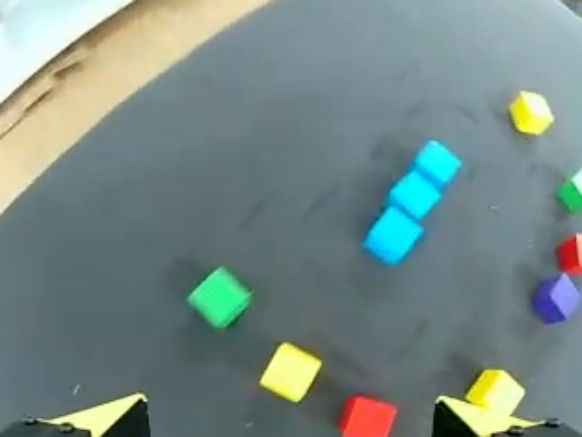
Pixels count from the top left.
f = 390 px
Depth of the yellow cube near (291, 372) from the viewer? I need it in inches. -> Approx. 10.2 in.
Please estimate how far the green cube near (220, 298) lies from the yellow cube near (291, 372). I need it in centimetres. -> Approx. 7.2 cm.
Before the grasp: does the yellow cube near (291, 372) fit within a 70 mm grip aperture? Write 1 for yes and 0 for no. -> 1
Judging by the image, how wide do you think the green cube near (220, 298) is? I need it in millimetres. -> Approx. 36 mm.
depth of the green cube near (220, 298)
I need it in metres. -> Approx. 0.273 m.
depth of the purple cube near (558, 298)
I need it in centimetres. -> Approx. 27.6 cm.
